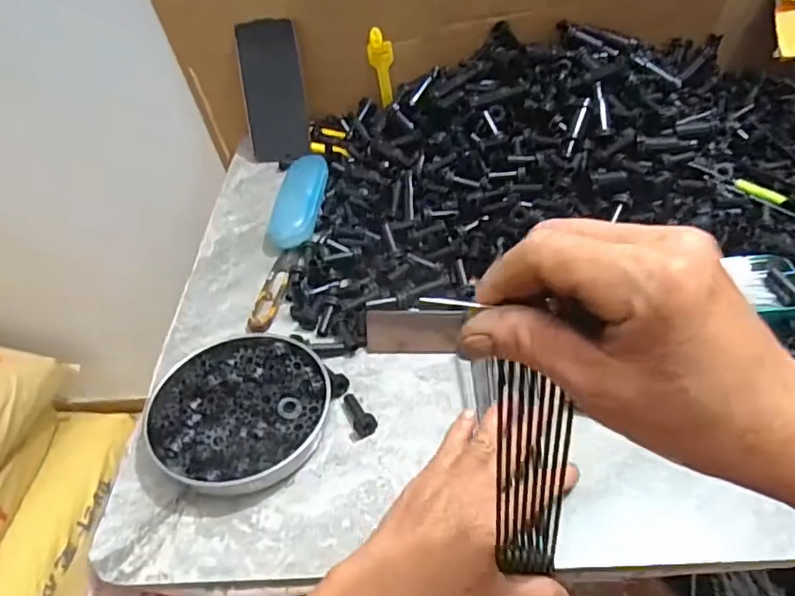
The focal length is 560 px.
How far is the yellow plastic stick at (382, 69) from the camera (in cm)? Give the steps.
Edge pixels: (382, 32), (382, 104)
Physical size parallel to the image plane ≈ 9.5 cm
Apparent size = 104 − 32 = 72 px
Depth = focal length × physical size ÷ apparent size = 560 × 9.5 ÷ 72 = 73.9 cm
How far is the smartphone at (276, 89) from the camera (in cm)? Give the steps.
Edge pixels: (263, 19), (284, 162)
Physical size parallel to the image plane ≈ 18.4 cm
Apparent size = √((284 − 263)² + (162 − 19)²) = 145 px
Depth = focal length × physical size ÷ apparent size = 560 × 18.4 ÷ 145 = 71.1 cm
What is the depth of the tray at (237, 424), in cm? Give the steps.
Edge pixels: (146, 411), (328, 411)
Physical size parallel to the image plane ≈ 14.4 cm
Apparent size = 328 − 146 = 182 px
Depth = focal length × physical size ÷ apparent size = 560 × 14.4 ÷ 182 = 44.3 cm
